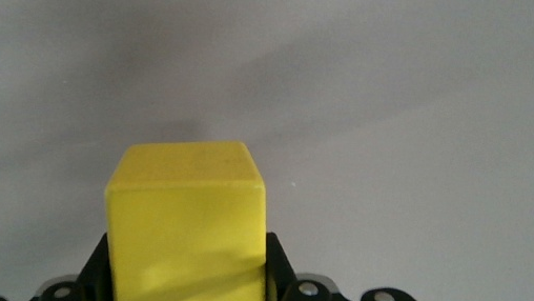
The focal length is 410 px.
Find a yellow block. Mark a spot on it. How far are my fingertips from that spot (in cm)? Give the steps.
Where the fingertips would meet: pixel (191, 250), depth: about 16.4 cm
Yellow block: pixel (184, 201), depth: about 12.5 cm
Ahead = object depth - fingertip depth = 12.5 - 16.4 = -3.9 cm
Right of the fingertips: about 0.0 cm
Down from the fingertips: about -2.9 cm
Distance = sqrt(ahead^2 + right^2 + down^2) = sqrt((-3.9)^2 + 0.0^2 + (-2.9)^2) = 4.9 cm
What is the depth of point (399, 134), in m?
0.247
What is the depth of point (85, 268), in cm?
13.0
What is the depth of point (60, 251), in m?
0.252
